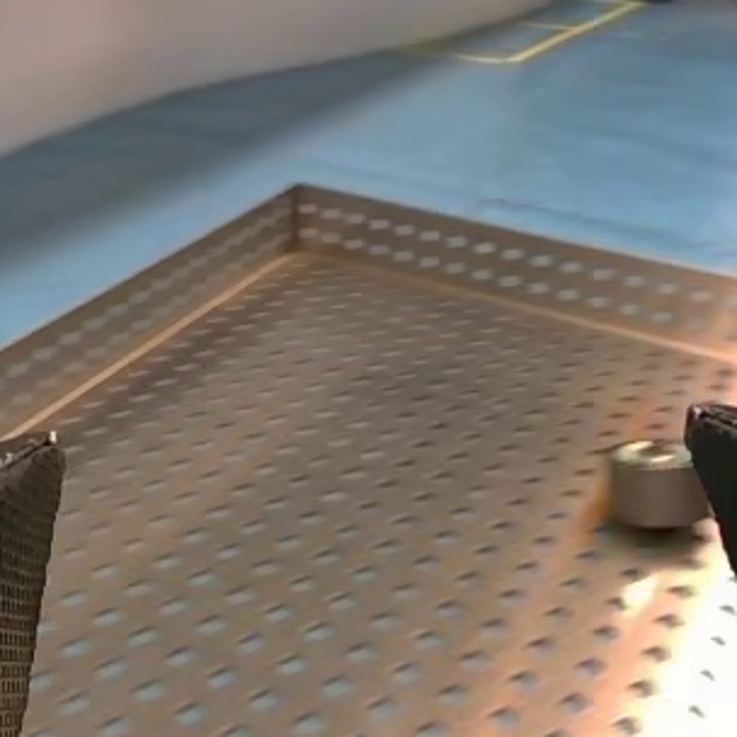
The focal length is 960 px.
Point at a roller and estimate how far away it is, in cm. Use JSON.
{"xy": [655, 483], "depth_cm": 31.6}
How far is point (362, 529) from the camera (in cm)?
32.7
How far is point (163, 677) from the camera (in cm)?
27.4
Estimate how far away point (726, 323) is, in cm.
41.5
